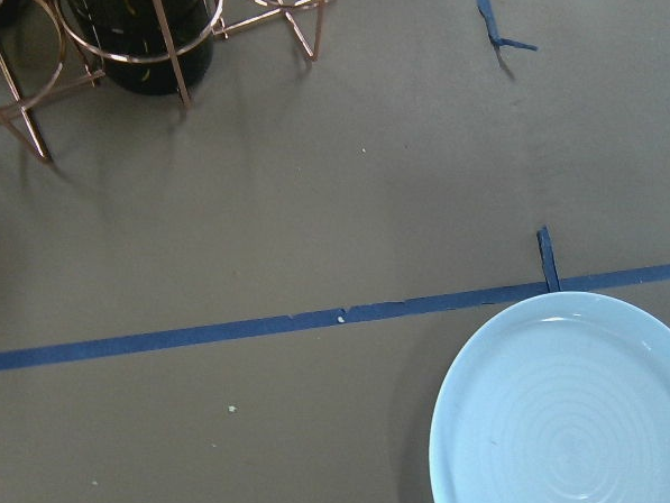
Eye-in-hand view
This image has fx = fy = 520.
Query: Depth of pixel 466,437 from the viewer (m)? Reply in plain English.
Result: 0.289 m.
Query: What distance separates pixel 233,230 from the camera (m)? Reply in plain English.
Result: Pixel 233,230 sits about 0.308 m away.
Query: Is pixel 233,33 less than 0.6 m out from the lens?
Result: Yep.
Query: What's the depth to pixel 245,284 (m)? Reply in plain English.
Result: Approximately 0.300 m.
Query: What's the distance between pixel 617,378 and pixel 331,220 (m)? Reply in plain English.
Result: It's about 0.194 m.
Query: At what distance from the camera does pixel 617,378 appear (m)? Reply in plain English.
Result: Maybe 0.308 m.
